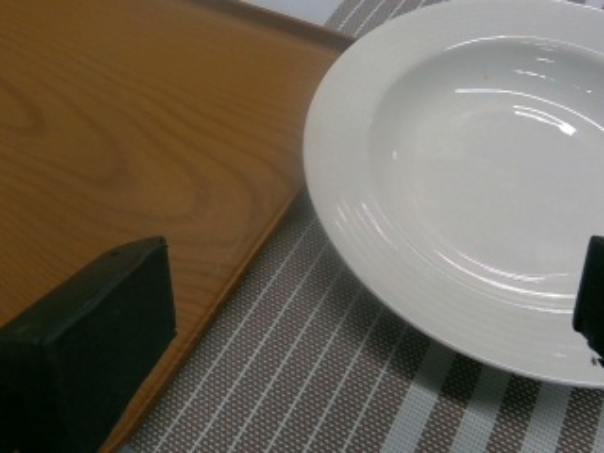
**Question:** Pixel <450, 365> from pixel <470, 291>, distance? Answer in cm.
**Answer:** 3.6

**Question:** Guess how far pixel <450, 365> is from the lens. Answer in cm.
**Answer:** 16.7

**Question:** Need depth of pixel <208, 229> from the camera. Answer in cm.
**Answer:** 20.9

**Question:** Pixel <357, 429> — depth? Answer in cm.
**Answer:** 16.0

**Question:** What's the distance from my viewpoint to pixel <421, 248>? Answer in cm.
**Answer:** 18.0

